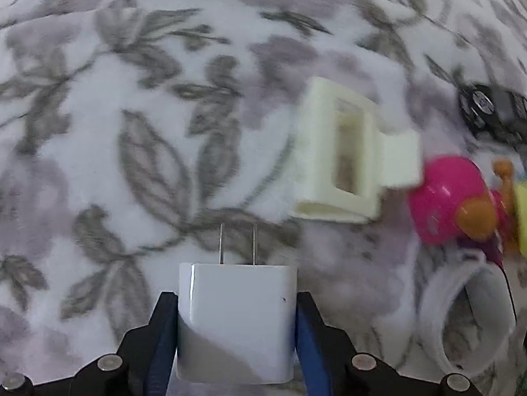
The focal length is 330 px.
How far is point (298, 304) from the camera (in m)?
0.11
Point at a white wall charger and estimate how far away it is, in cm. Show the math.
Position in the image: (235, 311)
Endpoints: (178, 303), (294, 308)
Size in pixels = √((294 - 178)² + (308 - 303)²) = 116 px
Physical size ≈ 3.9 cm
Distance = focal length × physical size / size in pixels = 330 × 3.9 / 116 = 11.1 cm
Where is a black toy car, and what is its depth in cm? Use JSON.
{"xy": [495, 114], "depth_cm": 13.4}
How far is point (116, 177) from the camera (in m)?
0.14
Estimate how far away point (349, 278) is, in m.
0.13
